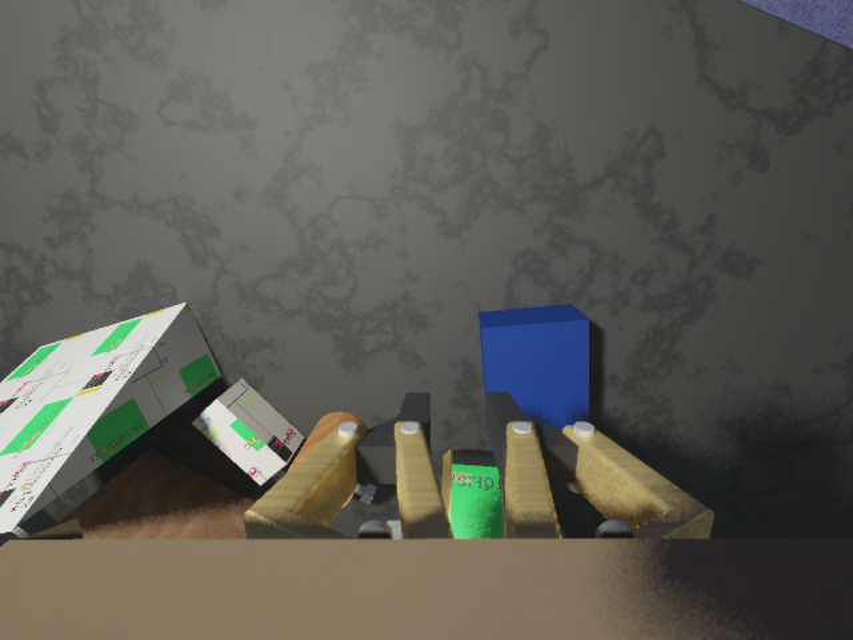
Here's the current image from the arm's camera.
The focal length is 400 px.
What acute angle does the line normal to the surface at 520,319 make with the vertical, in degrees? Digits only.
89
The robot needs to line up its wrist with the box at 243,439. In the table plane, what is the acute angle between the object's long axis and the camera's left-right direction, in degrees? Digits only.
48
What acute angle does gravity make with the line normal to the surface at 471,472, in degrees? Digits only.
82
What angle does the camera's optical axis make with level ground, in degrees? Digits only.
73
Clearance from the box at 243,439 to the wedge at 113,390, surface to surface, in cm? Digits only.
1
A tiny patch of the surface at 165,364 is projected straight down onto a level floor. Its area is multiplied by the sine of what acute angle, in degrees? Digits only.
0
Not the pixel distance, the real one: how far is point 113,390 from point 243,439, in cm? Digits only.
7
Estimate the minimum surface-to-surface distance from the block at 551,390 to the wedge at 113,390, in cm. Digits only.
17
